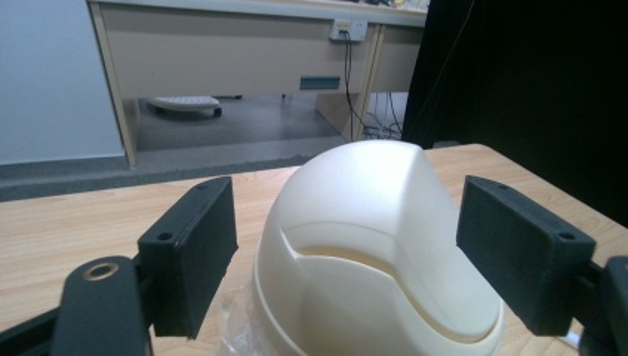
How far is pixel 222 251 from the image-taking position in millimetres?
89

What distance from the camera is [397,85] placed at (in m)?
1.729

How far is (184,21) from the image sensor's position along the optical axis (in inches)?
47.04

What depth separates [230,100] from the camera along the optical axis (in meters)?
2.156

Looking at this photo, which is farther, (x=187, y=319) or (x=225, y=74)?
(x=225, y=74)

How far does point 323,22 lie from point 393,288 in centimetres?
145.8

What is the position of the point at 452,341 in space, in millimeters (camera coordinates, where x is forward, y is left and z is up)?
(130, -56, -67)

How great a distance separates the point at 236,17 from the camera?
125.1cm

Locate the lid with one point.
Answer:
(371, 223)

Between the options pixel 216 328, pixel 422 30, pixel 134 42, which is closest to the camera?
pixel 216 328

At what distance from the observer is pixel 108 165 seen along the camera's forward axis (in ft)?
4.547

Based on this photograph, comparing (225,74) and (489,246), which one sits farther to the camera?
(225,74)

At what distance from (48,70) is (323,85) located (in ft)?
3.545

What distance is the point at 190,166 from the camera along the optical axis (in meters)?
1.470

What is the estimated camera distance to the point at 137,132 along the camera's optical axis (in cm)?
159.9

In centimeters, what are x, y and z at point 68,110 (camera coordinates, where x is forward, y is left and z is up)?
(121.6, 93.6, 25.8)

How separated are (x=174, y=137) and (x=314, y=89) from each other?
770mm

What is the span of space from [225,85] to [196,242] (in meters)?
1.432
